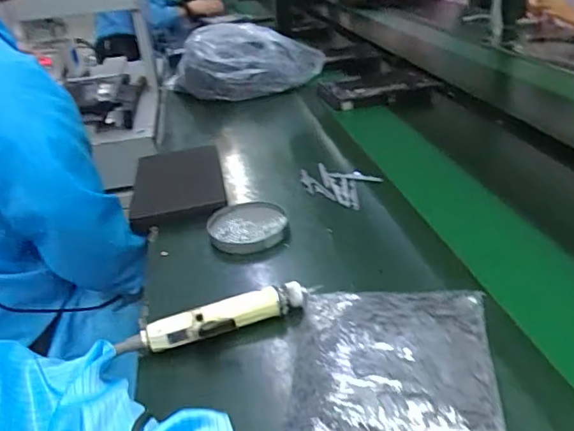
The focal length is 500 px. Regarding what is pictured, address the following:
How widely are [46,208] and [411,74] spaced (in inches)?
37.15

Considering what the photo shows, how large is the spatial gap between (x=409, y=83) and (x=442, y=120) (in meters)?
0.128

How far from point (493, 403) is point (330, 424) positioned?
140mm

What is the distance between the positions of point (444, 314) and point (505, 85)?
107.2cm

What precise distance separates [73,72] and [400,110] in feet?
3.263

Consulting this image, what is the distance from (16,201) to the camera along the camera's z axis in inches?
24.91

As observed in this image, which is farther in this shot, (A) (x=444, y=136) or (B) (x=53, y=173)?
(A) (x=444, y=136)

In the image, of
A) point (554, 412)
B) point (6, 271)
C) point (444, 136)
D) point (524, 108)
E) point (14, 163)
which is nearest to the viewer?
point (554, 412)

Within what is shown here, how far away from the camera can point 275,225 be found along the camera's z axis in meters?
0.717

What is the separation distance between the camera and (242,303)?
21.52 inches

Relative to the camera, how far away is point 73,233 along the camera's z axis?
0.696 metres

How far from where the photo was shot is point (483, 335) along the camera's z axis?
19.02 inches

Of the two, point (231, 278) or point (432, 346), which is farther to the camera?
point (231, 278)

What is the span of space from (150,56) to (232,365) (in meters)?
1.834

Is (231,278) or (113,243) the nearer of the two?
(231,278)

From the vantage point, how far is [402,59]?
4.979 feet

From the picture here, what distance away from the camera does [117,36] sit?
216.8 cm

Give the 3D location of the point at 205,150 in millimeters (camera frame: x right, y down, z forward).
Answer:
(-157, -126, 956)

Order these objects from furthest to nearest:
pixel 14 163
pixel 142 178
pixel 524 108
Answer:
pixel 524 108 > pixel 142 178 > pixel 14 163

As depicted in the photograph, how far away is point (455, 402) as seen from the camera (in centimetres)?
40.7

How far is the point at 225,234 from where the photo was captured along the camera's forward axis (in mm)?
721

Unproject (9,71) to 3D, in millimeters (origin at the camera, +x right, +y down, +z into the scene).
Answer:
(-334, -174, 598)

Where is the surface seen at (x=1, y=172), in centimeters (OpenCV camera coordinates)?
(-34.9, -5.3, 60.5)
